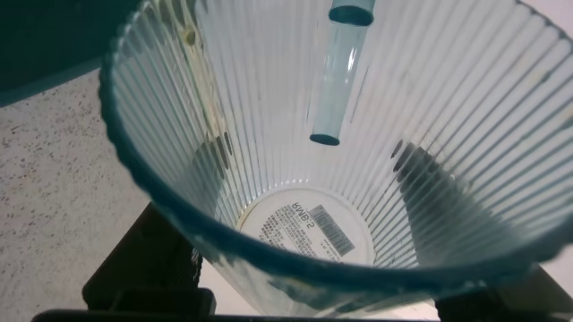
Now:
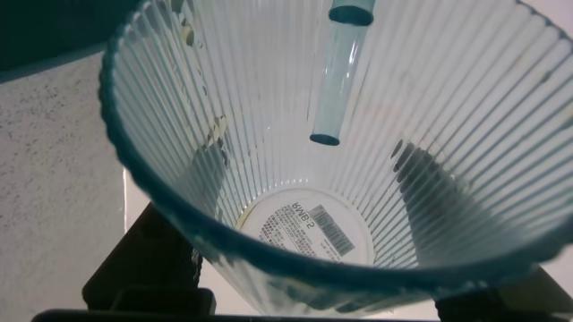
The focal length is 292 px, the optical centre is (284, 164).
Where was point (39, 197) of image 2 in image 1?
[86, 216]
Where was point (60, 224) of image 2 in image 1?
[108, 240]
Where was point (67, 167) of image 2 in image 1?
[109, 185]
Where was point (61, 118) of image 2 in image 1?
[99, 138]
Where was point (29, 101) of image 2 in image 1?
[67, 124]
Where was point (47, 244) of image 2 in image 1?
[98, 259]
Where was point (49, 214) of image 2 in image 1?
[97, 231]
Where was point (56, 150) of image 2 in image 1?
[97, 170]
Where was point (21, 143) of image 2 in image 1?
[64, 166]
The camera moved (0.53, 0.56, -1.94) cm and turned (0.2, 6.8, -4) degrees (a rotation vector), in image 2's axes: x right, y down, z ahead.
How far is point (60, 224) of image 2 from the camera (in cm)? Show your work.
In image 1: (108, 240)
Lens distortion: small
With the camera's turn undone = (108, 240) rotated by (-0.2, -6.8, 4) degrees = (51, 233)
Shift in x = 51 - 60 = -9 px, too small to triangulate
Estimated depth ≈ 37.3 cm
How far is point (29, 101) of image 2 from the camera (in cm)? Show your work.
In image 1: (67, 124)
Lens distortion: small
With the camera's turn undone = (67, 124) rotated by (-0.2, -6.8, 4) degrees = (12, 103)
Shift in x = 12 - 29 = -17 px
Pixels from centre = 12 - 284 = -272 px
Depth = (focal length * move right - pixels from centre * move ahead) / shift = (292 * 0.53 - (-272) * (-1.94)) / (-17) = (154.76 - 527.68) / (-17) = -372.92 / (-17) = 21.9 cm
